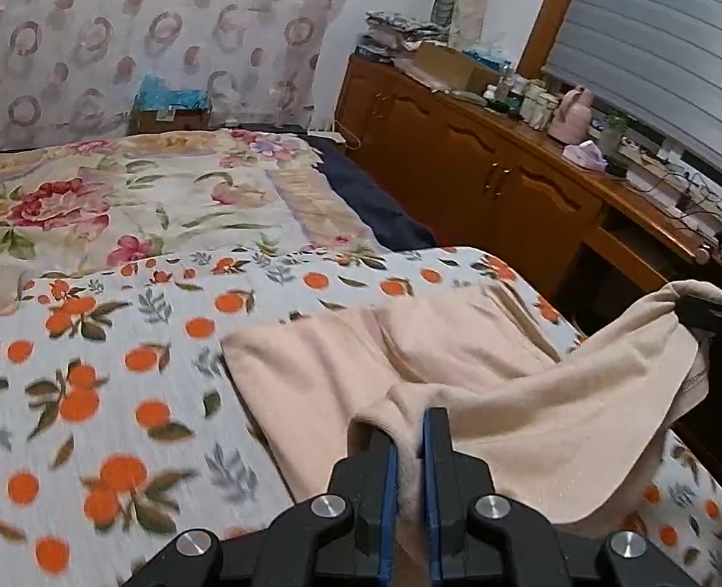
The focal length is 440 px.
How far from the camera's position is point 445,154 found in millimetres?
1572

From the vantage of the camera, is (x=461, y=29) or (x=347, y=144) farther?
(x=347, y=144)

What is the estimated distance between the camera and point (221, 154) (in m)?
1.100

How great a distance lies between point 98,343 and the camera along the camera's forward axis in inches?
9.43

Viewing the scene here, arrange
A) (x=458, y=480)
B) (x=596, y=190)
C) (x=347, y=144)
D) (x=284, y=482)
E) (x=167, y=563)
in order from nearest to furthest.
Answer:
1. (x=167, y=563)
2. (x=458, y=480)
3. (x=284, y=482)
4. (x=596, y=190)
5. (x=347, y=144)

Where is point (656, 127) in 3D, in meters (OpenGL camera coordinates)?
(1.084, 0.652, -1.300)

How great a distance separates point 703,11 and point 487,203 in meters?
1.190

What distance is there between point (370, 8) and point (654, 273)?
1.702 m

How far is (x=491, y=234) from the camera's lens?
1.451 m

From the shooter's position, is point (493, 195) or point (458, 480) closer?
point (458, 480)

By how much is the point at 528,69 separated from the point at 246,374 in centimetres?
188.2

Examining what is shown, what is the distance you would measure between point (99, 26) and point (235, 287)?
5.548ft

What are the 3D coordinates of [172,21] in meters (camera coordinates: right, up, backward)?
(-0.790, 1.096, -1.414)

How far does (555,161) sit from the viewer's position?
1218 millimetres

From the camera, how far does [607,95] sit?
1.426m

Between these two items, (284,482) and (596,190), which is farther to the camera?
(596,190)

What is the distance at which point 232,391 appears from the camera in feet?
0.797

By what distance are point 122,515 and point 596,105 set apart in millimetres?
1884

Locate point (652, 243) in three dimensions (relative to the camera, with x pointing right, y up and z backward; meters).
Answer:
(0.860, 0.163, -1.098)

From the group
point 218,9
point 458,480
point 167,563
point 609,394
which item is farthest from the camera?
point 218,9

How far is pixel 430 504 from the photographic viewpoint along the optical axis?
80 mm

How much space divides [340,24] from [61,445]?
2077mm

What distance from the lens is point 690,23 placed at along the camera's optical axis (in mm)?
1054
